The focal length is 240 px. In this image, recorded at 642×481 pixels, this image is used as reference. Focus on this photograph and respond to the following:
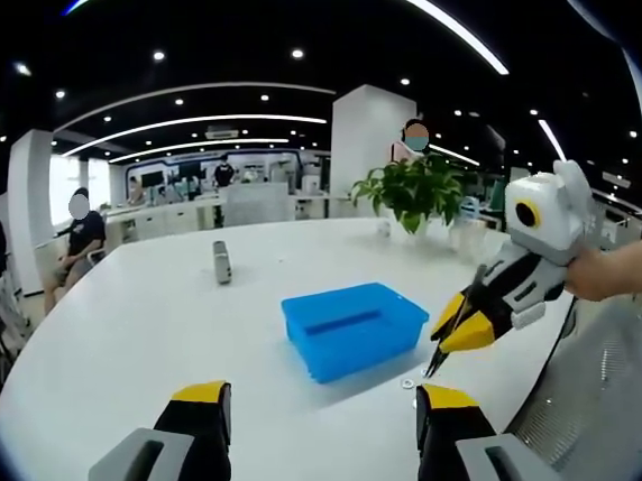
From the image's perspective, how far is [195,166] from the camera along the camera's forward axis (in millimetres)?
4422

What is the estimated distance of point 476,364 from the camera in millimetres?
237

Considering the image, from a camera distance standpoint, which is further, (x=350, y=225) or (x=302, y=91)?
(x=302, y=91)

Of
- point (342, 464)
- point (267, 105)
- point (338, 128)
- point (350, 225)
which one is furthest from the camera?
point (267, 105)

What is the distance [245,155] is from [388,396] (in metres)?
5.162

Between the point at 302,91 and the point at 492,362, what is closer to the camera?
the point at 492,362

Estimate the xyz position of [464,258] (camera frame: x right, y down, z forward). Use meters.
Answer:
(0.474, 0.047, 0.683)

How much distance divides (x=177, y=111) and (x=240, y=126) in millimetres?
1475

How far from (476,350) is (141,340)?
51.3cm

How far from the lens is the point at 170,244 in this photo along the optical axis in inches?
30.85

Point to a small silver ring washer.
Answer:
(409, 381)

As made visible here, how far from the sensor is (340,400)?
205 mm

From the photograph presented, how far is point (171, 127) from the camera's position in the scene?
12.730ft

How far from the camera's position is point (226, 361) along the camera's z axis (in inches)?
9.99

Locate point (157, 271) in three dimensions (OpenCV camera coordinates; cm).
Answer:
(-44.7, 7.1, 53.3)

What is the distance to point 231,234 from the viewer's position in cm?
92.1

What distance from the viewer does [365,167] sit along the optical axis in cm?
287.8

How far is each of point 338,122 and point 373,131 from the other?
0.788m
